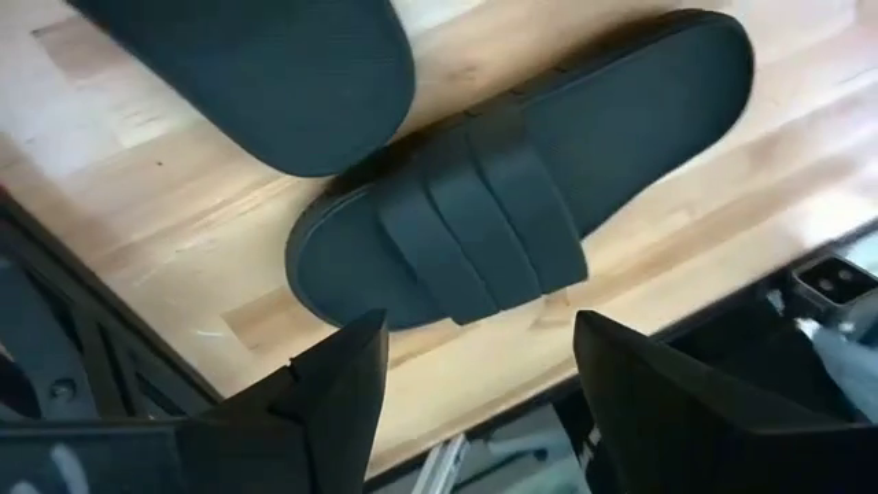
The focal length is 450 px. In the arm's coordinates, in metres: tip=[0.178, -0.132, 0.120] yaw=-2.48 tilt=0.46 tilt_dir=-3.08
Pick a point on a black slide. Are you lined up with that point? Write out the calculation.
Black slide: pixel (421, 227)
Going straight down, the gripper lands at: (366, 155)
Gap right in the image ≈ 0.015 m
Gap up in the image ≈ -0.024 m
Image right, in the arm's axes = (cos(yaw), sin(yaw)) = (cos(-2.48), sin(-2.48)) = (-0.789, -0.614)
Image up, in the arm's axes = (-sin(yaw), cos(yaw)) = (0.614, -0.789)
Move = gap right × image right + gap up × image up = 0.015 × (-0.789, -0.614) + (-0.024) × (0.614, -0.789) = (-0.027, 0.010) m
Goal = tip + move = (0.178, -0.132) + (-0.027, 0.010) = (0.151, -0.122) m
Length of the move = √((-0.027)² + 0.010²) = 0.029 m
Lined up (within 0.02 m)? 0.029 ≥ 0.02, so no
